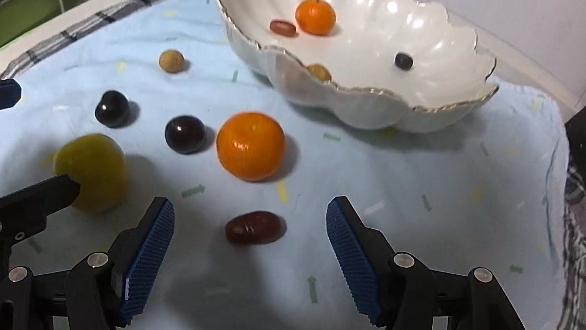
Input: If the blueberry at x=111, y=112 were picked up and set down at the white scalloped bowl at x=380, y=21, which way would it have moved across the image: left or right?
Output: right
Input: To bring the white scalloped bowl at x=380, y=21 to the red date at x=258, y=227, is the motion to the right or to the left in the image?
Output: left
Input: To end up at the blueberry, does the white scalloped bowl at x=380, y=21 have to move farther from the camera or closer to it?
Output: closer
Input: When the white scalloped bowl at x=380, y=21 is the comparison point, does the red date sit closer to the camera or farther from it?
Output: closer
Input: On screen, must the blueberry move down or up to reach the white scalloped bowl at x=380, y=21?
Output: up
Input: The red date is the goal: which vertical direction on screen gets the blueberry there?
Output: down
